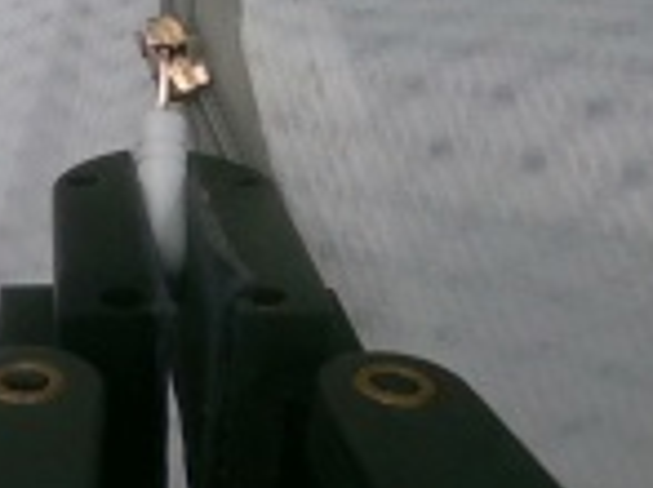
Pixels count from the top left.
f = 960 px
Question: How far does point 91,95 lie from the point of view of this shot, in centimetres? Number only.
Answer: 15.9

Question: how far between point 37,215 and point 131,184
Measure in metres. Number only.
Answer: 0.042

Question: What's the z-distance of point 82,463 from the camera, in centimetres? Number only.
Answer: 6.5

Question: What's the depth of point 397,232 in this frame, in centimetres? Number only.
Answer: 15.1

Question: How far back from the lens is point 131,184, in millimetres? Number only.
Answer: 113

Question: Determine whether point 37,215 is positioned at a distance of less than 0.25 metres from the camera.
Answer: yes

